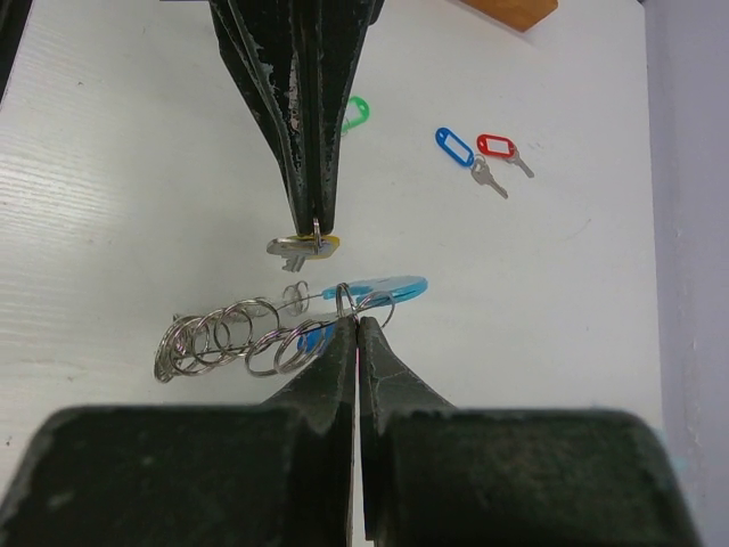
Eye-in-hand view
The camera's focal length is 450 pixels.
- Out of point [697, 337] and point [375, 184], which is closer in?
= point [375, 184]
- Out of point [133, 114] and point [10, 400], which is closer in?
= point [10, 400]
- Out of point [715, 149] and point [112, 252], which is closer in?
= point [112, 252]
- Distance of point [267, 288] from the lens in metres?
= 0.313
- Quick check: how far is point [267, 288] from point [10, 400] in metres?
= 0.154
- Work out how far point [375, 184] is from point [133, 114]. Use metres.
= 0.183
